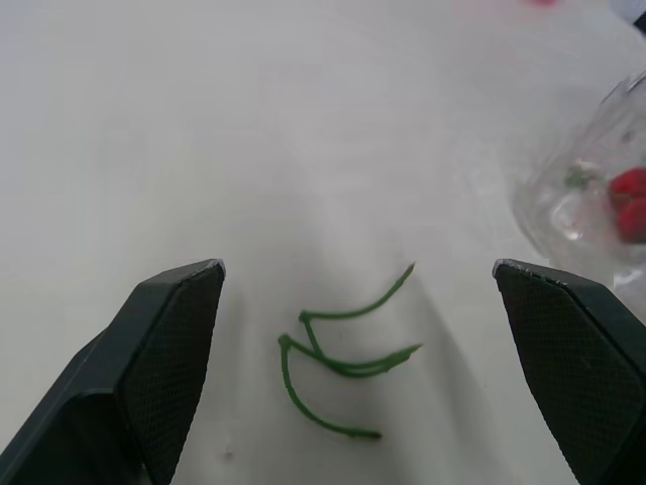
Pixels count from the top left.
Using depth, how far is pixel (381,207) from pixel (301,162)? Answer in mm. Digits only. 41
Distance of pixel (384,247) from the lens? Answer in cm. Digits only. 16.9
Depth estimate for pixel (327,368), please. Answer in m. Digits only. 0.130
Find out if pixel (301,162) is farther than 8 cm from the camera Yes.
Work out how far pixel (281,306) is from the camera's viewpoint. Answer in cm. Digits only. 13.6
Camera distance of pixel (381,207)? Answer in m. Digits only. 0.181
